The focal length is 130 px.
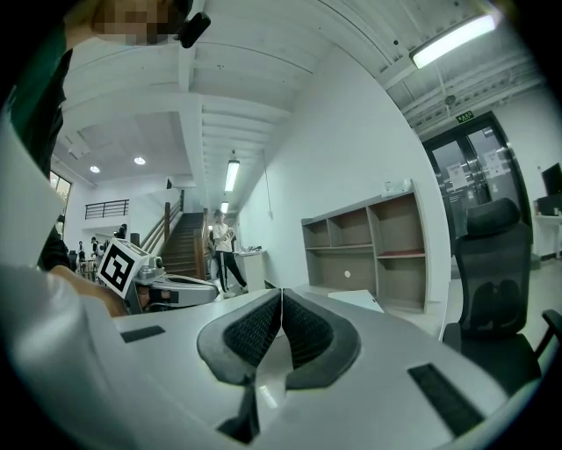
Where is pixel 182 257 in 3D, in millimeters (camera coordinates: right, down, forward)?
(-2631, 859, 2990)

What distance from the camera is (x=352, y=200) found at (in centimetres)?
85.9

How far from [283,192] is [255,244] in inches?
68.17

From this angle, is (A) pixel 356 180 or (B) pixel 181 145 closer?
(A) pixel 356 180

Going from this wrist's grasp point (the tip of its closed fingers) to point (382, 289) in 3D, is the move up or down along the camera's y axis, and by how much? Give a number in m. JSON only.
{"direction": "down", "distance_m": 0.315}

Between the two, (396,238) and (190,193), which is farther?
(190,193)

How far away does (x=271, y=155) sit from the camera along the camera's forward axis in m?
2.01

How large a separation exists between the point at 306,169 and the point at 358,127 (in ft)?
2.14

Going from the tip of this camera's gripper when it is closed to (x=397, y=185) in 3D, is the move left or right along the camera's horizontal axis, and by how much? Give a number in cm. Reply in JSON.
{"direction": "right", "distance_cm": 58.1}

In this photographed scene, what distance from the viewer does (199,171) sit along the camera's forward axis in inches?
92.27

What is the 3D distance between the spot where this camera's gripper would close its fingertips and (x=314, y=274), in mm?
1166

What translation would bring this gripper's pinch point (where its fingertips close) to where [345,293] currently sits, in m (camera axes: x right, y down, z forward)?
(0.401, 0.369, 0.613)

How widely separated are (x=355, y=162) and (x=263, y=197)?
1.82 m

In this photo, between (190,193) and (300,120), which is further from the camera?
(190,193)

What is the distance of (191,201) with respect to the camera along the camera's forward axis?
5103 millimetres

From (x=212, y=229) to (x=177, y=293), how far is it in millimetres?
2279

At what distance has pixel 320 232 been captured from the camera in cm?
116.6

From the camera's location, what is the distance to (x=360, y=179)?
0.79m

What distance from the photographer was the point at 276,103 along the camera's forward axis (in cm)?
132.0

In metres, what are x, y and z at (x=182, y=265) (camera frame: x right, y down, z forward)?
(-2.438, 1.011, 2.740)

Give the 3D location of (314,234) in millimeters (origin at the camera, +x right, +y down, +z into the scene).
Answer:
(314, 90, 1230)

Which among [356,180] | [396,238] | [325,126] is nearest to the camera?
[396,238]

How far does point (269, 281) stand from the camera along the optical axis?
2.51 meters

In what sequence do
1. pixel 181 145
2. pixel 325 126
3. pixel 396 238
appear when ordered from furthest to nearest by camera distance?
pixel 181 145, pixel 325 126, pixel 396 238

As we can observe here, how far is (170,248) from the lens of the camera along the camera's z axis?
321.6cm

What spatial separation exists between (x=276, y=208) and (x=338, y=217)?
1.17 m

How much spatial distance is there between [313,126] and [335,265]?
1.31m
